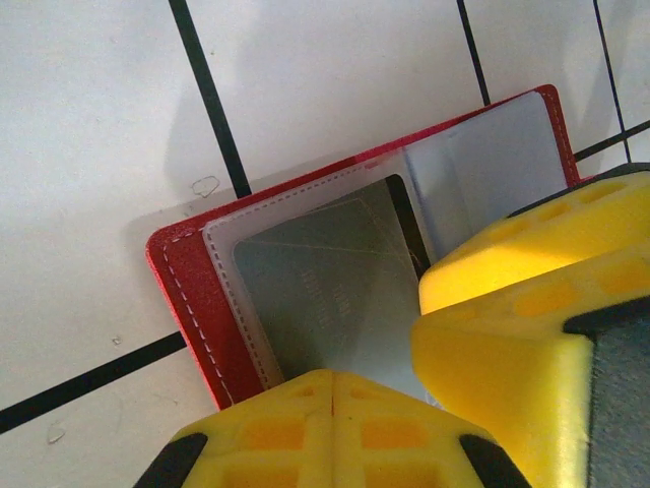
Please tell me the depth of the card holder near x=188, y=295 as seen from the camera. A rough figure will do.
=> 8 cm.
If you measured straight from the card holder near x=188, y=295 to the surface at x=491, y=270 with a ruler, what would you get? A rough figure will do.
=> 7 cm.
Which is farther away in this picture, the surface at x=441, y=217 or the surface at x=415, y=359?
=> The surface at x=441, y=217.
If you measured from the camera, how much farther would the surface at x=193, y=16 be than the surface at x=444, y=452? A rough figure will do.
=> 3 cm.
